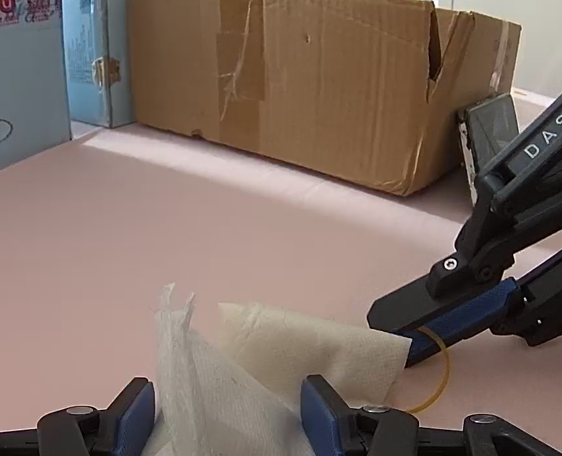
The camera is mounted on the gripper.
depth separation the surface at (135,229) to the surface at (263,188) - 6.7 cm.
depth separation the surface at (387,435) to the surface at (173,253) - 18.2 cm.
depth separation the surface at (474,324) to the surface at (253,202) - 15.0 cm.
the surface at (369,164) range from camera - 34.9 cm.
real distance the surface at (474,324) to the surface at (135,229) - 20.0 cm.
